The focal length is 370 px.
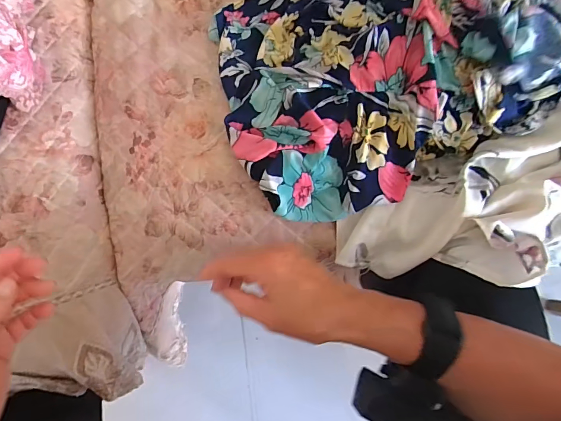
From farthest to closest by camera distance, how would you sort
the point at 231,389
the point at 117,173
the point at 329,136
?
the point at 231,389
the point at 117,173
the point at 329,136

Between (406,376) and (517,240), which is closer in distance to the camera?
(406,376)

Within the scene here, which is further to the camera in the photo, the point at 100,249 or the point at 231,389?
the point at 231,389

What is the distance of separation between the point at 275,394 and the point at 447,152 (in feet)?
2.059

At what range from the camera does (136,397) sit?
770mm

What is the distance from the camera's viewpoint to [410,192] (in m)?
0.392

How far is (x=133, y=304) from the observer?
45.2 cm

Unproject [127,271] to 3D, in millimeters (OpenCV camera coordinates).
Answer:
(-172, 67, 409)

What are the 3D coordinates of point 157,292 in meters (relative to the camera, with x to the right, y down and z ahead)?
(-0.166, 0.108, 0.491)

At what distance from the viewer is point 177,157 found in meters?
0.389

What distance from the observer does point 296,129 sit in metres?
0.363

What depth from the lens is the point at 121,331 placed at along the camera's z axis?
43.4 centimetres

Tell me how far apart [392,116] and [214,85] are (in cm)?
19.3

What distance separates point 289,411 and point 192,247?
565 mm

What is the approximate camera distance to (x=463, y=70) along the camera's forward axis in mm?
382

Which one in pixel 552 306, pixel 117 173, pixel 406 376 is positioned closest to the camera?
pixel 406 376

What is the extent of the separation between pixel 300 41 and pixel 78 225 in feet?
1.037

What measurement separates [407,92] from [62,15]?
15.79 inches

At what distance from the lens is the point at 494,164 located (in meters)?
0.408

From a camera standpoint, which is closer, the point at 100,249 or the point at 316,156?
the point at 316,156

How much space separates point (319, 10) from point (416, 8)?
0.101 metres

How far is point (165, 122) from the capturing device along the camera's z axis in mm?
395

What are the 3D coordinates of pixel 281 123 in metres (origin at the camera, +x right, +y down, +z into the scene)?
(0.000, -0.091, 0.378)
